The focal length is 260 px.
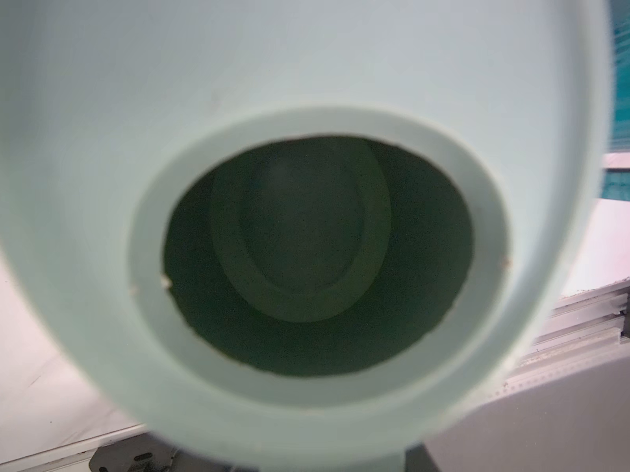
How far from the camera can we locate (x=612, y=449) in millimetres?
368

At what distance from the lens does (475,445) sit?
1.096 feet

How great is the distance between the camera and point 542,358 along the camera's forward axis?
0.321 meters

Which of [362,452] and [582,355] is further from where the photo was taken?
[582,355]

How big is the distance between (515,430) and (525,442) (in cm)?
2.6

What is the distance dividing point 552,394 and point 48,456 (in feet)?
1.841

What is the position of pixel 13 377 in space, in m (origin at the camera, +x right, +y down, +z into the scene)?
(-0.248, 0.109, 0.223)

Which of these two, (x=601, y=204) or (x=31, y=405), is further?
(x=601, y=204)

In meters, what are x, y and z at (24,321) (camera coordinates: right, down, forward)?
(-0.229, 0.063, 0.213)

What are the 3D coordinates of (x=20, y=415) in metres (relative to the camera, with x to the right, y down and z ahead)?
(-0.252, 0.144, 0.232)

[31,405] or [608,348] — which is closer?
[31,405]

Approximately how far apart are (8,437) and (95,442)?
6.4cm

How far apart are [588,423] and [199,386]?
0.553 meters

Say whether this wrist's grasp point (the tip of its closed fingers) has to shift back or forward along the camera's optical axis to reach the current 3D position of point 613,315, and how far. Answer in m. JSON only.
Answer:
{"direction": "forward", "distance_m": 0.227}

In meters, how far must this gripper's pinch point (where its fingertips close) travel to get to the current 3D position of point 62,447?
0.308

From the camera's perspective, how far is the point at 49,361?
225 mm

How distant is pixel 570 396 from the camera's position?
344mm

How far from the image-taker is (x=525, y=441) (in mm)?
344

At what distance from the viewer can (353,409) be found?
0.042 meters

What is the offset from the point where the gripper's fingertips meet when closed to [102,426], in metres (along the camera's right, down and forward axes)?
(-0.200, 0.116, 0.156)

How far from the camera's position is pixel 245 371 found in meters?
0.046

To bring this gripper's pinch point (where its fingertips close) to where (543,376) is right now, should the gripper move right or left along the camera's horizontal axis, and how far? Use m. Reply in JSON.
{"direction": "right", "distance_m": 0.288}

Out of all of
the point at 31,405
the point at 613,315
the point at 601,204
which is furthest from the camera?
the point at 613,315

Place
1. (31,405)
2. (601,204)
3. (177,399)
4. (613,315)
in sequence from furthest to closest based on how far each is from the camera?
(613,315) → (601,204) → (31,405) → (177,399)

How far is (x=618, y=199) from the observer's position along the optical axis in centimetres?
13.8

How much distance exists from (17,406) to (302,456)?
32.8 cm

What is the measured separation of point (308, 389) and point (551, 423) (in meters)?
0.485
